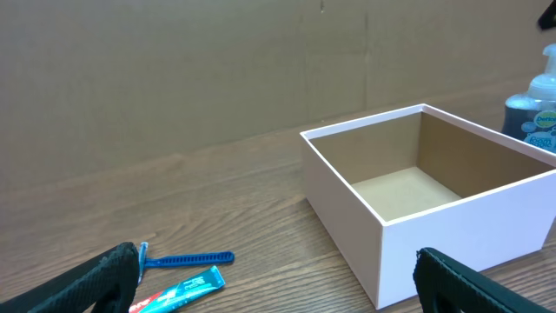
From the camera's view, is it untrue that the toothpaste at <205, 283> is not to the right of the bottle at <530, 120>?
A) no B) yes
A
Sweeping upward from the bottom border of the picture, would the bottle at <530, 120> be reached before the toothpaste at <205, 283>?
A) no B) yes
A
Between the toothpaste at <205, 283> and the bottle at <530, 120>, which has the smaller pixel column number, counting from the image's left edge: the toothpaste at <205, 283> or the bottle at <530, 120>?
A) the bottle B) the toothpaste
B
